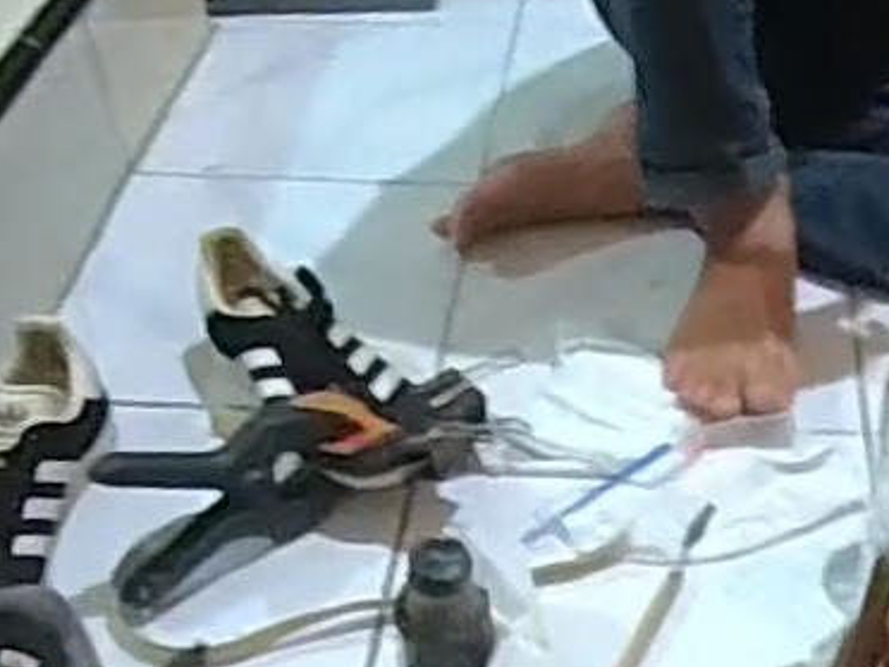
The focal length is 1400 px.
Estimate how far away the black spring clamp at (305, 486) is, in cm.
85.1
